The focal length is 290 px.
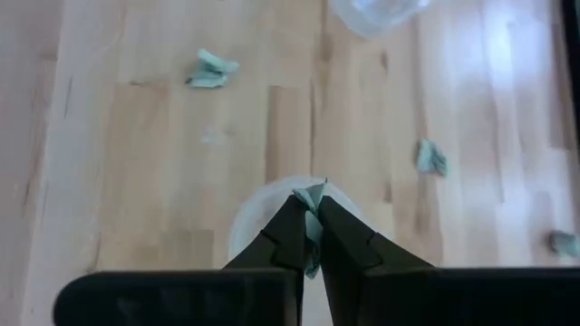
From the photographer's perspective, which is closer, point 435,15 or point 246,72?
point 246,72

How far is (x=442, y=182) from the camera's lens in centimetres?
31.6

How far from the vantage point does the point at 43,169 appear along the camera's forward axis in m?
0.227

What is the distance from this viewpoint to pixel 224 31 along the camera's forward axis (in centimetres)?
27.9

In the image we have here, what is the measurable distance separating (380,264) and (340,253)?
0.015 metres

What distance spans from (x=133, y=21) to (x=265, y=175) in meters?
0.179

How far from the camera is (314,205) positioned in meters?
0.098

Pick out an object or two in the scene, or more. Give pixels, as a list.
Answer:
- packet (314, 192)

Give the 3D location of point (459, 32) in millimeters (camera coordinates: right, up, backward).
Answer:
(206, 155, -351)

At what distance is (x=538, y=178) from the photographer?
0.351m

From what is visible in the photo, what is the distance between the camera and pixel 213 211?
0.255 m

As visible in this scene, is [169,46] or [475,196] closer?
[169,46]

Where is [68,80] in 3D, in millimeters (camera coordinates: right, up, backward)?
(-180, 67, -240)

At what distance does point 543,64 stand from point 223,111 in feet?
1.351

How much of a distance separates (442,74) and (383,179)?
0.484 ft

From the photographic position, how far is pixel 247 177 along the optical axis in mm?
266

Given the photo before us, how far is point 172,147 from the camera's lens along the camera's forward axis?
0.253 metres

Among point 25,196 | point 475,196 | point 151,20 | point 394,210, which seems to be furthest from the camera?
point 475,196
